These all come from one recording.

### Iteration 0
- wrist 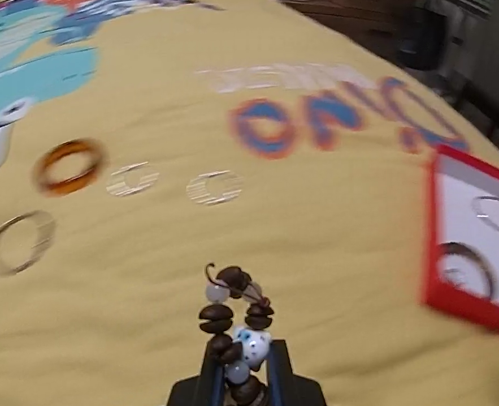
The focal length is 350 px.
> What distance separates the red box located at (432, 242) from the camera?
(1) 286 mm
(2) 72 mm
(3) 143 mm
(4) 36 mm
1
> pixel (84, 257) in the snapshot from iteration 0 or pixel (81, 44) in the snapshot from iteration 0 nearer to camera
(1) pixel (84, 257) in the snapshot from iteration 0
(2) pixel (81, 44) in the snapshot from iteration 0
1

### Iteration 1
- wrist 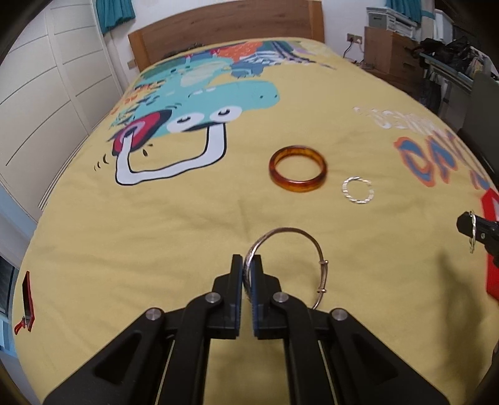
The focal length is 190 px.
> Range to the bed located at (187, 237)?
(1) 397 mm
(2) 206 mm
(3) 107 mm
2
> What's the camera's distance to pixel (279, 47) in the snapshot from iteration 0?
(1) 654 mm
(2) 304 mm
1
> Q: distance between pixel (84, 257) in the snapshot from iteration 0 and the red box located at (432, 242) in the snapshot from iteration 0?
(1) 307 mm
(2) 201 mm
1
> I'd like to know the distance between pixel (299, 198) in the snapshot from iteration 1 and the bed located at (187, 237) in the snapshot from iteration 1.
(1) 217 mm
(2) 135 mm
2
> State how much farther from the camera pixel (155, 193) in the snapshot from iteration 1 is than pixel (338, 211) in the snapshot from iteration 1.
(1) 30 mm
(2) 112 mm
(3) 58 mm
3
